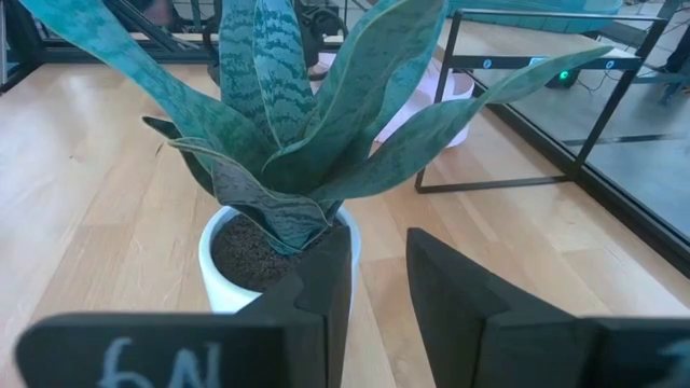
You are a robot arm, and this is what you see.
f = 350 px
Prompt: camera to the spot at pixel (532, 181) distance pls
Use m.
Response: 0.410 m.

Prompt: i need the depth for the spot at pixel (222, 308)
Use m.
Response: 0.198 m.

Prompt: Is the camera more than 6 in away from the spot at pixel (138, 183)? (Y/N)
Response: Y.

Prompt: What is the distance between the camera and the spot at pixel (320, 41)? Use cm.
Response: 45.4 cm.

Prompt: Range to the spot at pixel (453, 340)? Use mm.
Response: 73 mm.

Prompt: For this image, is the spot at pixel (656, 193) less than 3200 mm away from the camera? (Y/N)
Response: Y.

